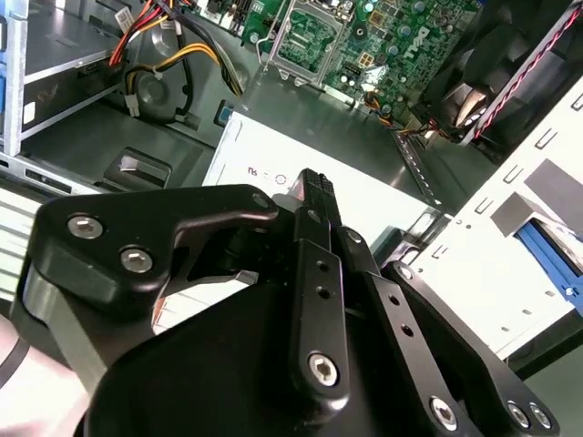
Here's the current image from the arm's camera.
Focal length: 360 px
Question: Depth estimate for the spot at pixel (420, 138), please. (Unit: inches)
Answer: Roughly 12.6 inches

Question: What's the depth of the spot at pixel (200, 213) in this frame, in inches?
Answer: Roughly 3.7 inches

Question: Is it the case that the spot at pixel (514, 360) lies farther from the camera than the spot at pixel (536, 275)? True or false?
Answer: True

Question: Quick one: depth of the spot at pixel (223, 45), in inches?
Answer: Roughly 12.3 inches

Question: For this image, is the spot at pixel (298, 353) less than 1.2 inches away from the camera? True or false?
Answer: False

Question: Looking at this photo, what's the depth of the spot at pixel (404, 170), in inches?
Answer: Roughly 9.9 inches

